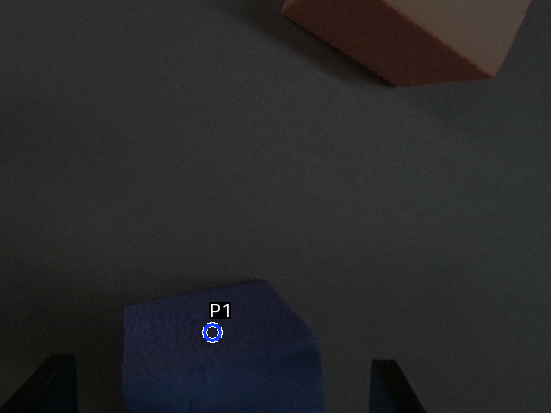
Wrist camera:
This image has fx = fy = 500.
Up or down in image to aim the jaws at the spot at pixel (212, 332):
up
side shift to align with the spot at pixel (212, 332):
left: 0.3cm
